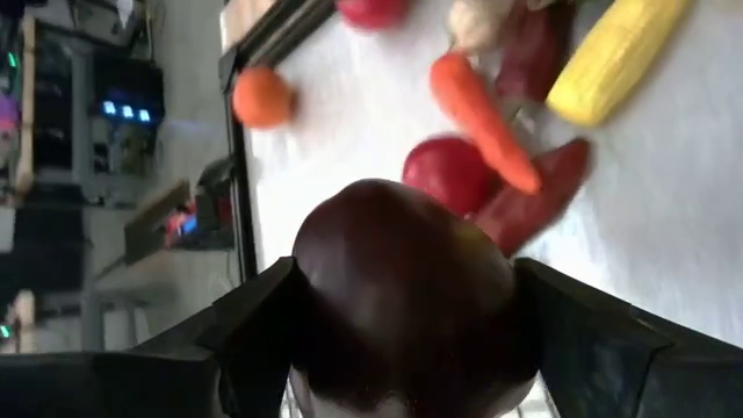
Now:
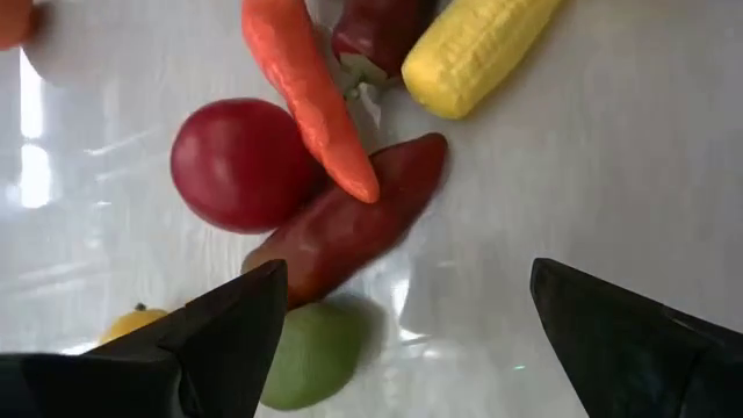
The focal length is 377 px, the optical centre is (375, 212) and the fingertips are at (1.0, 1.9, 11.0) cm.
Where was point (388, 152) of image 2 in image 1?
[543, 157]
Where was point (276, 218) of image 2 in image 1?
[470, 209]
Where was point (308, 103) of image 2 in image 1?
[485, 134]
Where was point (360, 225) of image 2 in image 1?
[528, 209]
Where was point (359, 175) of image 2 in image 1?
[523, 177]
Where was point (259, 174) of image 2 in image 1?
[458, 182]
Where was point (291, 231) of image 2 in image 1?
[481, 217]
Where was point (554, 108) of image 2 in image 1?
[679, 104]
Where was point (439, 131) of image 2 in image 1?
[581, 135]
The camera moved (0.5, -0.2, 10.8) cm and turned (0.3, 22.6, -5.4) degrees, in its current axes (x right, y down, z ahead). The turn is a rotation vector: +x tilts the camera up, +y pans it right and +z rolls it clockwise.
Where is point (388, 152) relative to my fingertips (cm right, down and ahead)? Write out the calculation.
In image 1: (543, 157)
Lens distortion: small
With the camera's turn undone = (543, 157) rotated by (-0.3, -22.6, 5.4) degrees = (388, 172)
Parallax in y = 172 - 152 = 20 px
Pixels from centre = 172 - 212 = -40 px
Depth = (focal length × move down - pixels from centre × move ahead) / parallax = (377 × (-0.2) - (-40) × 10.8) / 20 = (-75.4 - (-432)) / 20 = 356.6 / 20 = 17.8 cm
Right of the camera = (x - centre x) × depth / focal length = (388 - 375) × 17.8 / 377 = 0.6 cm
Down from the camera = (y - centre y) × depth / focal length = (152 - 212) × 17.8 / 377 = -2.8 cm
Offset = (right, down, depth) - fingertips = (0.6, -2.8, 17.8) - (1.0, 1.9, 11.0) = (-0.4, -4.7, 6.8) cm
Between the fingers? no
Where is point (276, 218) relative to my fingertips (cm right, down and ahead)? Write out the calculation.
In image 1: (470, 209)
Lens distortion: small
With the camera's turn undone = (470, 209) rotated by (-0.3, -22.6, 5.4) degrees = (319, 213)
Parallax in x = 319 - 276 = 43 px
Pixels from centre = 319 - 375 = -56 px
Depth = (focal length × move right - pixels from centre × move ahead) / parallax = (377 × 0.5 - (-56) × 10.8) / 43 = (188.5 - (-604.8)) / 43 = 793.3 / 43 = 18.4 cm
Right of the camera = (x - centre x) × depth / focal length = (276 - 375) × 18.4 / 377 = -4.8 cm
Down from the camera = (y - centre y) × depth / focal length = (218 - 212) × 18.4 / 377 = 0.3 cm
Offset = (right, down, depth) - fingertips = (-4.8, 0.3, 18.4) - (1.0, 1.9, 11.0) = (-5.8, -1.6, 7.4) cm
Between the fingers? no
